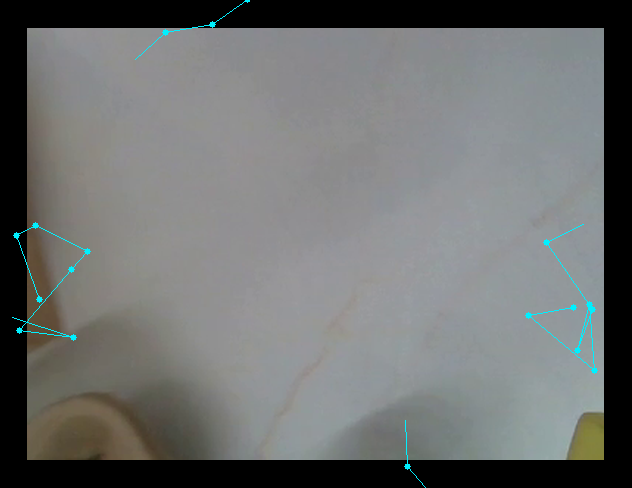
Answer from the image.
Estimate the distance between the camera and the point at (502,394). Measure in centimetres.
28 cm
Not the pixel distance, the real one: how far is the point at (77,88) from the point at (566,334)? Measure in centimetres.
32 cm
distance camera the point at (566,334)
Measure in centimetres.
28 cm
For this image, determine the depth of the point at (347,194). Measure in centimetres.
31 cm
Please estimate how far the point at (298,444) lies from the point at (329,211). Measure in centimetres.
12 cm
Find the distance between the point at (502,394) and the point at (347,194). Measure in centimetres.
13 cm
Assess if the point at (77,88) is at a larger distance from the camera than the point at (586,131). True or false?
True
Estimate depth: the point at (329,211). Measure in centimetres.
32 cm
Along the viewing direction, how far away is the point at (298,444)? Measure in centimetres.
30 cm
